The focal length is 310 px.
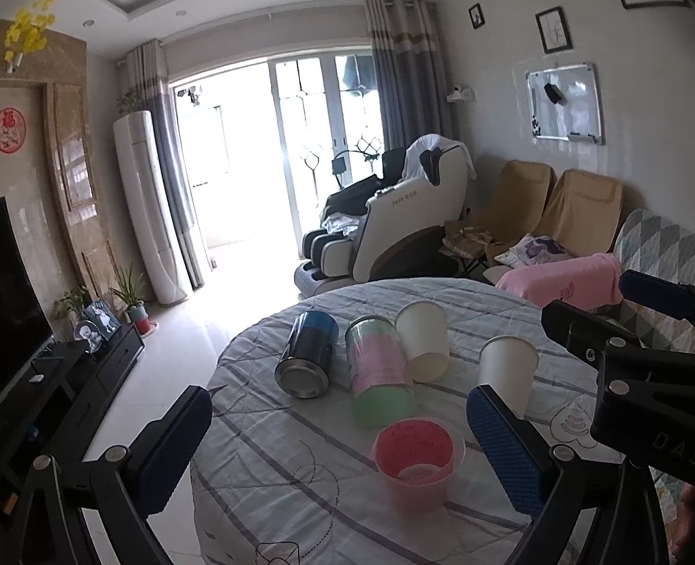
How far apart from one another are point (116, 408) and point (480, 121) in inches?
125.38

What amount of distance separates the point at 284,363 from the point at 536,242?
136.9cm

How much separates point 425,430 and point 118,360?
1871 mm

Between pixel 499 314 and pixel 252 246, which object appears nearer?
pixel 499 314

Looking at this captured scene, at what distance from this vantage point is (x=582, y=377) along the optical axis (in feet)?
0.95

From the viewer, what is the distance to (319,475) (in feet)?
0.80

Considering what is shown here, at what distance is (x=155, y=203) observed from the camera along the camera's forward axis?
210.4 cm

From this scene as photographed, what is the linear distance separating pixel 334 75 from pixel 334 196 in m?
1.31

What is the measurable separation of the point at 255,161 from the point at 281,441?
3104 millimetres

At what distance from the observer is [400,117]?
7.715 feet

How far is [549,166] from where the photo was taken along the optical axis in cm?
147.9

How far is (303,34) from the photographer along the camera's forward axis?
2073mm

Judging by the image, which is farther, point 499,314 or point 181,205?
point 181,205

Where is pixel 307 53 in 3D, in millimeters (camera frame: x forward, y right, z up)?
(2240, -344, 2114)

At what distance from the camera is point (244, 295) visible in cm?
234.7

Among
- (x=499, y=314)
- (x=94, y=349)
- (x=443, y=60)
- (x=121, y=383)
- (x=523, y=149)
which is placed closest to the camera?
(x=499, y=314)

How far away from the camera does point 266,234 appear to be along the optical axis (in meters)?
3.25

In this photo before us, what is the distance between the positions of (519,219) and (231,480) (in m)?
2.00

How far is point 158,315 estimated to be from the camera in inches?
86.12

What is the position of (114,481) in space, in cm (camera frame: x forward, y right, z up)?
(4.5, -5.5, -4.6)

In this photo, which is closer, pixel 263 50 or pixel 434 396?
pixel 434 396

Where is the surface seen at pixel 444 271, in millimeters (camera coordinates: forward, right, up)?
(2137, 697, 81)

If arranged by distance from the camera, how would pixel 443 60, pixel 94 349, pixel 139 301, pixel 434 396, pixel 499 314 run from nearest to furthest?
pixel 434 396 → pixel 499 314 → pixel 94 349 → pixel 139 301 → pixel 443 60
